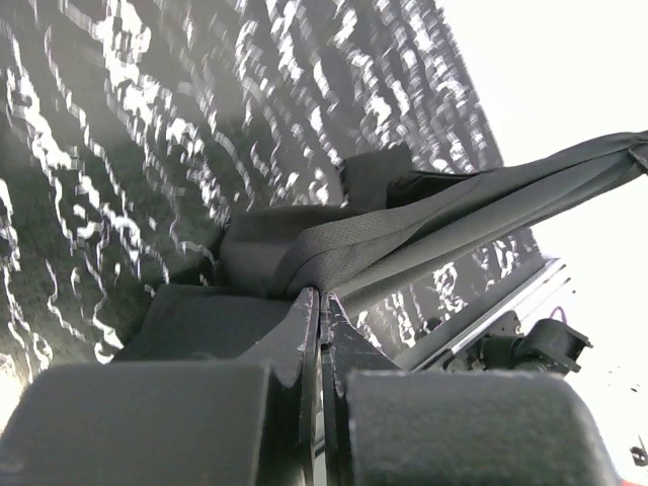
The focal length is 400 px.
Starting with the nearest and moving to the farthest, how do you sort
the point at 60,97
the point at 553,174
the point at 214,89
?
1. the point at 553,174
2. the point at 60,97
3. the point at 214,89

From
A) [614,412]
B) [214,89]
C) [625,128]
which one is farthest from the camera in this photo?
[614,412]

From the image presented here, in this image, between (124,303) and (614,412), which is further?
(614,412)

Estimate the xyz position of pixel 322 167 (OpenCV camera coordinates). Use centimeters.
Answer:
(-0.4, -11.0, 55.1)

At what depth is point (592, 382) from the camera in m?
0.793

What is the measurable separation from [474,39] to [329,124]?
42.5 centimetres

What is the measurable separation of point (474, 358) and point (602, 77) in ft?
1.686

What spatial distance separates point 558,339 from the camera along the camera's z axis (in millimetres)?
542

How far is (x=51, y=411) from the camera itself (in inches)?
1.25

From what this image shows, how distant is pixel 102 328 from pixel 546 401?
1.437ft

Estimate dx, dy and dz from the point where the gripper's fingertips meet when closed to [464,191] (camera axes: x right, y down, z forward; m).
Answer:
(0.071, -0.046, 0.046)

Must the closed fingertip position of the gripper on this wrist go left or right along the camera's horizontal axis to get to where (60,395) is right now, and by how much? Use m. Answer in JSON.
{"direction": "left", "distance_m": 0.020}

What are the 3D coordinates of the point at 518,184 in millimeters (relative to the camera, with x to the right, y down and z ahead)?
(97, -31, 197)

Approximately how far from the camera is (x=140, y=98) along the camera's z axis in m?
0.442

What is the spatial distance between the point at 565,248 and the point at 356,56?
570 millimetres

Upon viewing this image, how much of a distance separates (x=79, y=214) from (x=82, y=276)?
0.064m

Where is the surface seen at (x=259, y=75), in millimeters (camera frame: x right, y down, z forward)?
(-88, -228, 522)

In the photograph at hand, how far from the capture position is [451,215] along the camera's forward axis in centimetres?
19.7

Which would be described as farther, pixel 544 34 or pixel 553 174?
pixel 544 34

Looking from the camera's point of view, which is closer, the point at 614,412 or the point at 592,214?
the point at 592,214

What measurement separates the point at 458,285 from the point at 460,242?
0.480 metres

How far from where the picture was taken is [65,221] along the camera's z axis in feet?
1.275

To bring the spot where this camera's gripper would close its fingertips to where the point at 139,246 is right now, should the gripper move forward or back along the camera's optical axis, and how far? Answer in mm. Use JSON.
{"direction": "forward", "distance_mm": 270}

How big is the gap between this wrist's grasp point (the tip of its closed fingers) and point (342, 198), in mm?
422

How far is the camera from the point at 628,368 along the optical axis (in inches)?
31.41

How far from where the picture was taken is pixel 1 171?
0.369 meters

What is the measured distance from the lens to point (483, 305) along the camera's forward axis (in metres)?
0.677
